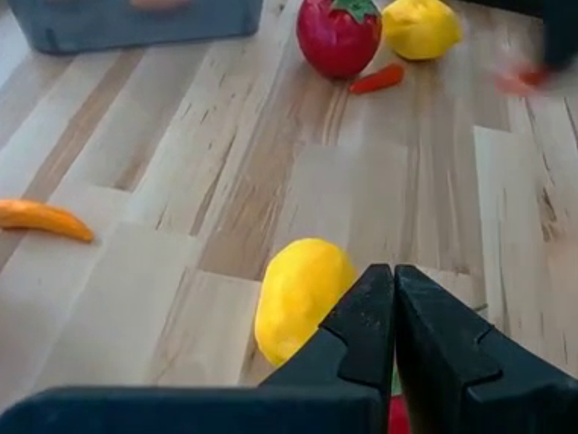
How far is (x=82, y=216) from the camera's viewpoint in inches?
11.86

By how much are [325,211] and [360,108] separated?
10.8cm

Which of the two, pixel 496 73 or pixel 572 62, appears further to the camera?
pixel 496 73

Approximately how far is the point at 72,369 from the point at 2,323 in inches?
1.73

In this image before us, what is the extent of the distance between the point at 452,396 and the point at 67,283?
0.832ft

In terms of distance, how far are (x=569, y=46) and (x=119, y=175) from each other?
263 mm

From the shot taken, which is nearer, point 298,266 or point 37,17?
point 298,266

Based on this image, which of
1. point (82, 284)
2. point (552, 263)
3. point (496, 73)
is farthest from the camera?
point (496, 73)

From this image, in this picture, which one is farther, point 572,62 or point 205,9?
point 205,9

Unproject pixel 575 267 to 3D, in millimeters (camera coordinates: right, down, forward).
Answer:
(187, 33, 299)

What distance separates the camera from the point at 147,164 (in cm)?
32.8

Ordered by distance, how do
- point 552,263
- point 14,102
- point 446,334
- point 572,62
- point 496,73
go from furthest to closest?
point 496,73 → point 14,102 → point 552,263 → point 572,62 → point 446,334

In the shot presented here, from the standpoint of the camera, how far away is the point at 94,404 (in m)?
0.037

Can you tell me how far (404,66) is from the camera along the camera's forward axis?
41.6cm

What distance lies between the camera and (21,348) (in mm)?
253

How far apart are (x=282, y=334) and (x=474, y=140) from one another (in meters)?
0.233

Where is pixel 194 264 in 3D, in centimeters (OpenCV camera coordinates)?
(-5.1, 2.7, 28.6)

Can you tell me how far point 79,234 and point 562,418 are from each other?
11.31 inches

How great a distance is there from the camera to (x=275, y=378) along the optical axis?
6.2cm

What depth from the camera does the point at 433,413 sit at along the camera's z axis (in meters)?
0.071

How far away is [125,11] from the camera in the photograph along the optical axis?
371mm

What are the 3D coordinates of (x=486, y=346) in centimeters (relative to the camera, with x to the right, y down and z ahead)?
(2.7, 1.8, 6.5)

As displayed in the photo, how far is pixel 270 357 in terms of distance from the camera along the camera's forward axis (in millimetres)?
232
